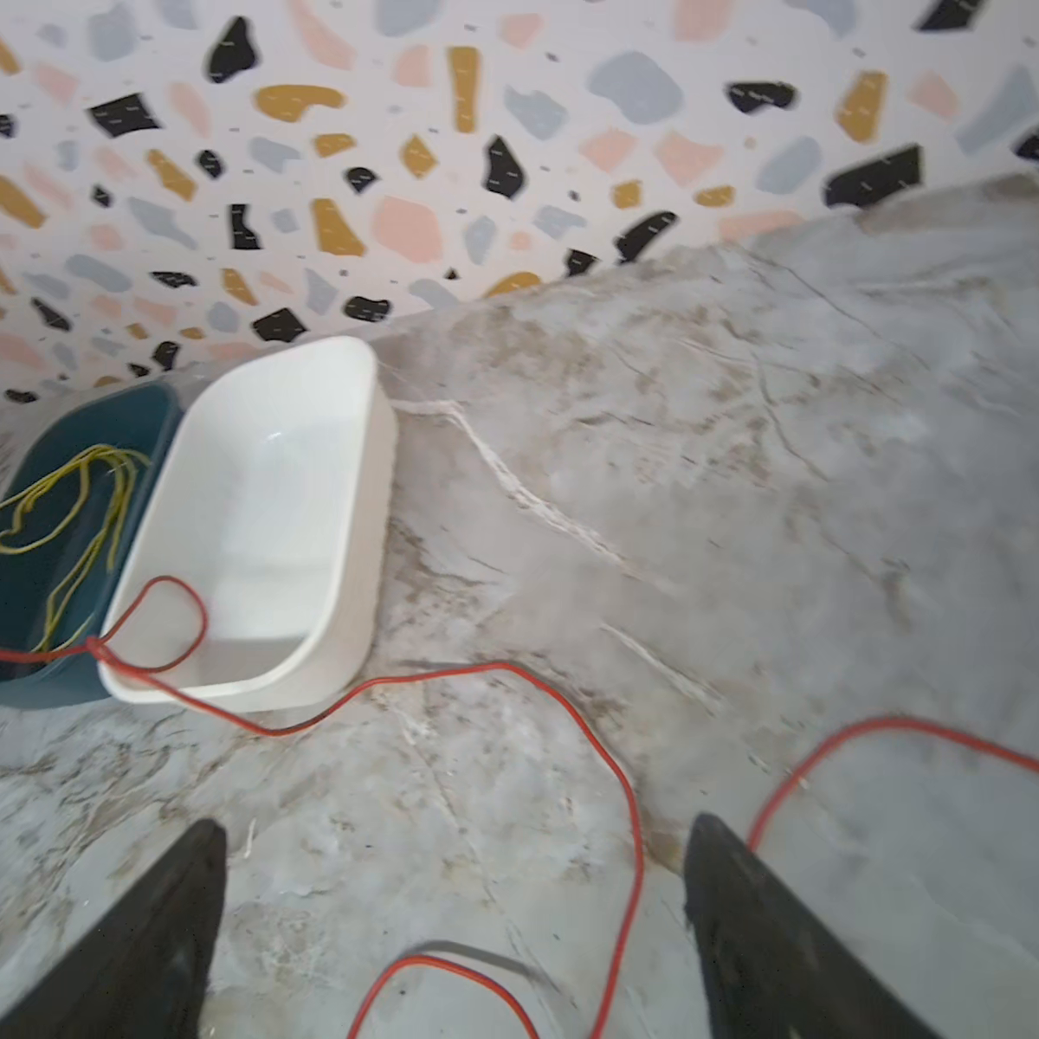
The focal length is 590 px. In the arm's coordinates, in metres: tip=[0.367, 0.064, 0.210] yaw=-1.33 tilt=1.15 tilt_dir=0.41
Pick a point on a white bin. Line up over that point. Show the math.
White bin: at (356, 503)
Going straight down, the gripper lands at: (617, 931)
Offset right in the picture ≈ -0.105 m
Offset up in the picture ≈ 0.189 m
Picture right, in the arm's axes = (cos(yaw), sin(yaw)) = (cos(-1.33), sin(-1.33)) = (0.238, -0.971)
Picture up, in the arm's axes = (-sin(yaw), cos(yaw)) = (0.971, 0.238)
Move = offset right × picture right + offset up × picture up = -0.105 × (0.238, -0.971) + 0.189 × (0.971, 0.238) = (0.159, 0.147) m
New position = tip + move = (0.367, 0.064) + (0.159, 0.147) = (0.526, 0.211) m
Length of the move = √(0.159² + 0.147²) = 0.217 m
Lined up before the move (within 0.02 m)? 0.217 ≥ 0.02, so no
